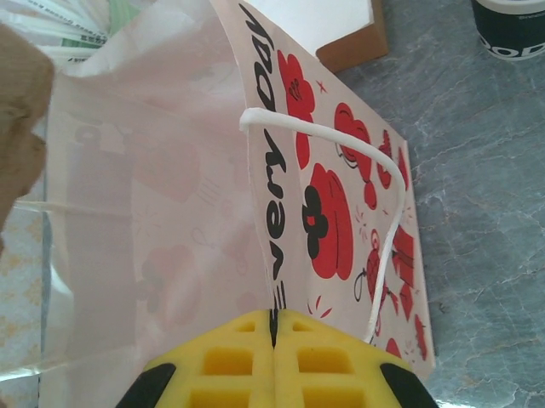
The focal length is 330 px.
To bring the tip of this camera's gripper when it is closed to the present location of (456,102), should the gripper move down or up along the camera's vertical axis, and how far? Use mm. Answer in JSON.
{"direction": "up", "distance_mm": 128}

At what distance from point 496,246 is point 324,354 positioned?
279mm

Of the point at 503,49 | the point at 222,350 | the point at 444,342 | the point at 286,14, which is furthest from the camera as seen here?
the point at 286,14

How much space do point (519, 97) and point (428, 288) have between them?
0.608ft

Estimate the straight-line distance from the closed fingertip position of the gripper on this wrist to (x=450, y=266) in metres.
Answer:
0.261

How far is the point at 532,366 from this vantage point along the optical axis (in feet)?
0.868

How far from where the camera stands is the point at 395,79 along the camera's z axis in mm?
340

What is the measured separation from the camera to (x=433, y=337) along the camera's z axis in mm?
302

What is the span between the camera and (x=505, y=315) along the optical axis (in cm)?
27.6

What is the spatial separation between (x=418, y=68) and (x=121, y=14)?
31.1cm

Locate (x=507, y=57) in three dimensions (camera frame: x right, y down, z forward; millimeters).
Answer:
(197, -123, 281)

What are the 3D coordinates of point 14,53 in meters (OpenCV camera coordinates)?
(-0.068, -0.039, 0.086)

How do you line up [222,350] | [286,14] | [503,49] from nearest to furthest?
[222,350] < [503,49] < [286,14]

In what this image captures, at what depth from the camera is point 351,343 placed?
70mm

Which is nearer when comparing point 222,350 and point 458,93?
point 222,350

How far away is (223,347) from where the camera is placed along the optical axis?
7.0 centimetres

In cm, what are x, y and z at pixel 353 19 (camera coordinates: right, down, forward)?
(7.4, -17.3, 31.3)

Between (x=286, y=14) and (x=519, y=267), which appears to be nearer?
(x=519, y=267)

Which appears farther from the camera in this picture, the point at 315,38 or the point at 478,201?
the point at 315,38

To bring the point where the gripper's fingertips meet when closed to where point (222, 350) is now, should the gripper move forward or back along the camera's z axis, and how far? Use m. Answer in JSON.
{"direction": "back", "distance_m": 0.024}

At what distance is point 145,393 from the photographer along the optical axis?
0.054 m

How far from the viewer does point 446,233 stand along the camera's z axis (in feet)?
0.998

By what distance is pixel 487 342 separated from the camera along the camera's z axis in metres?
0.281

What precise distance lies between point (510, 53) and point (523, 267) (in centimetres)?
17.7

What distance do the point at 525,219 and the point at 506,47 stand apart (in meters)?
0.141

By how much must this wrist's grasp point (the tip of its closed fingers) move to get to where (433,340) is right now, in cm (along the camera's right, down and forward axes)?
(14.4, 9.2, 20.8)

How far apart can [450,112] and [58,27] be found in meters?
0.435
